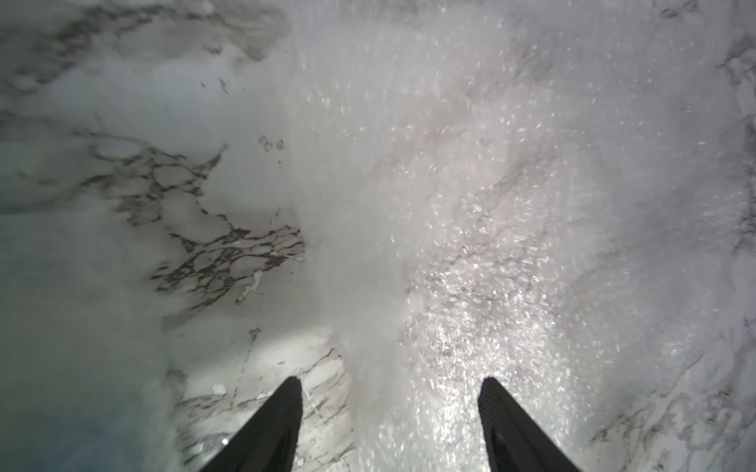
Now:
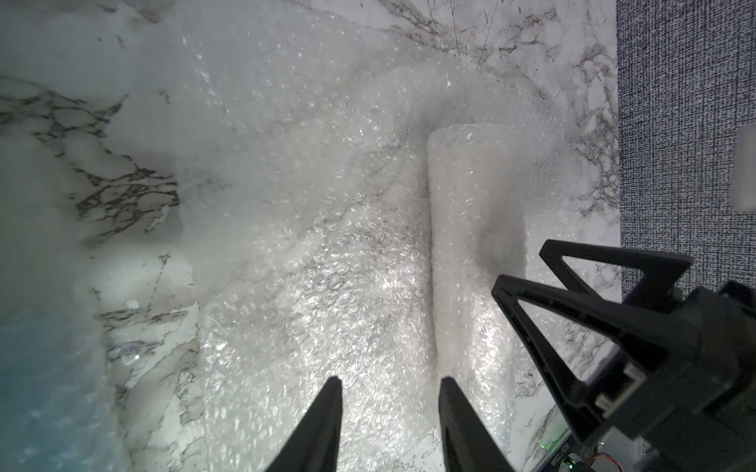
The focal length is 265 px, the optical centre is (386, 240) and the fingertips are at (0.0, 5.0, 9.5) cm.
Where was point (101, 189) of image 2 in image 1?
[195, 255]
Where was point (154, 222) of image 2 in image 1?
[246, 291]
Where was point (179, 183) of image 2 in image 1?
[273, 243]
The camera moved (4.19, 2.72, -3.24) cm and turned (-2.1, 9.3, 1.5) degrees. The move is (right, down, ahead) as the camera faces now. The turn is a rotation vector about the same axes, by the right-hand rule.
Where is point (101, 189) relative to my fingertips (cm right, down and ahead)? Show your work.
In image 1: (195, 255)
Lens distortion: small
With the camera's turn undone = (195, 255) rotated by (2.1, -9.3, -1.5) degrees = (121, 253)
Disparity in y = 253 - 189 = 64 px
Pixels from centre = 253 - 240 = 13 px
Depth = (focal length * move down - pixels from centre * move ahead) / disparity = (265 * 2.72 - 13 * (-3.24)) / 64 = (720.8 - (-42.12)) / 64 = 762.92 / 64 = 11.9 cm
Right of the camera = (x - centre x) * depth / focal length = (101 - 386) * 11.9 / 265 = -12.8 cm
Down from the camera = (y - centre y) * depth / focal length = (189 - 240) * 11.9 / 265 = -2.3 cm
Offset = (right, down, depth) - fingertips = (-12.8, -2.3, 11.9) - (0.0, 5.0, 9.5) = (-12.8, -7.3, 2.4) cm
Between the fingers? no
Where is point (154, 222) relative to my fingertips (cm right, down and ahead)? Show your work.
In image 1: (246, 291)
Lens distortion: small
With the camera's turn undone = (246, 291) rotated by (2.1, -9.3, -1.5) degrees = (188, 291)
Disparity in y = 291 - 222 = 69 px
Pixels from centre = 291 - 240 = 51 px
Depth = (focal length * move down - pixels from centre * move ahead) / disparity = (265 * 2.72 - 51 * (-3.24)) / 69 = (720.8 - (-165.24)) / 69 = 886.04 / 69 = 12.8 cm
Right of the camera = (x - centre x) * depth / focal length = (154 - 386) * 12.8 / 265 = -11.2 cm
Down from the camera = (y - centre y) * depth / focal length = (222 - 240) * 12.8 / 265 = -0.9 cm
Offset = (right, down, depth) - fingertips = (-11.2, -0.9, 12.8) - (0.0, 5.0, 9.5) = (-11.2, -5.9, 3.3) cm
Between the fingers? no
